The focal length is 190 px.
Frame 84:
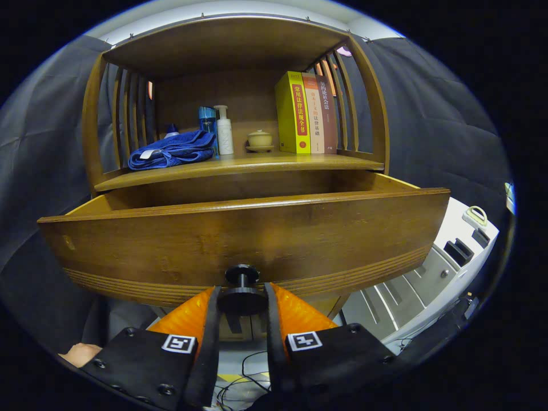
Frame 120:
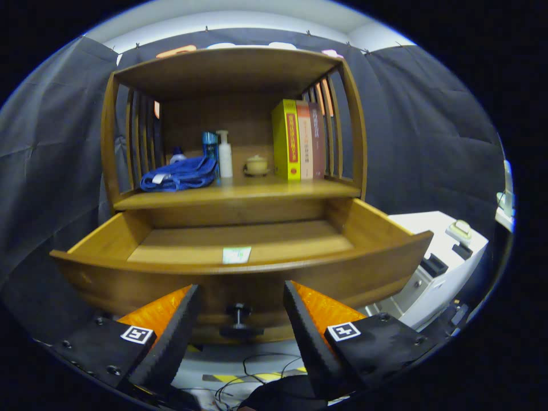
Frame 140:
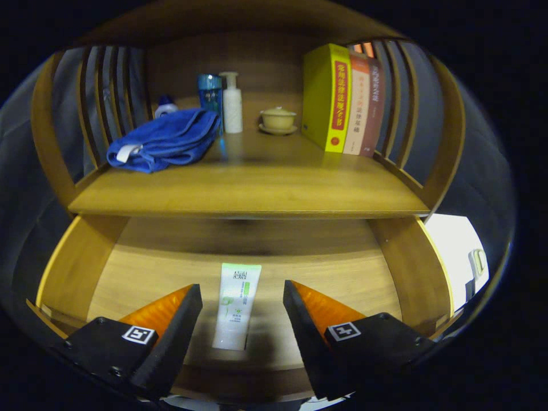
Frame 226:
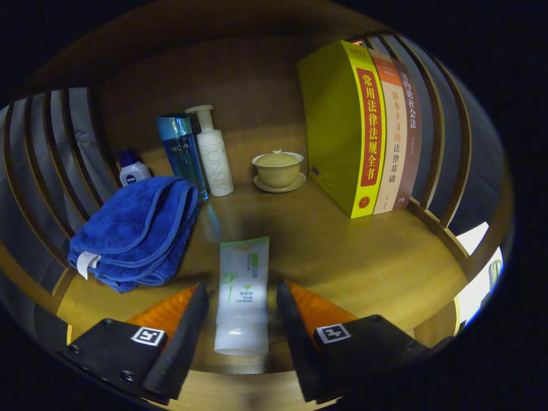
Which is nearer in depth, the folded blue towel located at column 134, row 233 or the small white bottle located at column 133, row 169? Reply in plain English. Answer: The folded blue towel is nearer the lens.
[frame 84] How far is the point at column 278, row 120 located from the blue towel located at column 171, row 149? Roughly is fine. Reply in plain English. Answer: They're about 38 cm apart.
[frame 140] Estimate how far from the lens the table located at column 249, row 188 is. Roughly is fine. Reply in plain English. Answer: 21 cm, roughly.
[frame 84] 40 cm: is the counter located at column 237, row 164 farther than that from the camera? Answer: No
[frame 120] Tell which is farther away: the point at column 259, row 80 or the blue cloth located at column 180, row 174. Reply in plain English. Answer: The point at column 259, row 80 lies farther out.
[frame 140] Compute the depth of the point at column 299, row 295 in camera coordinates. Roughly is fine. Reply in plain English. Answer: Looks like 12 cm.
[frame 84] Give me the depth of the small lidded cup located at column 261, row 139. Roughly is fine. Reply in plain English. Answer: The camera is 51 cm from the small lidded cup located at column 261, row 139.
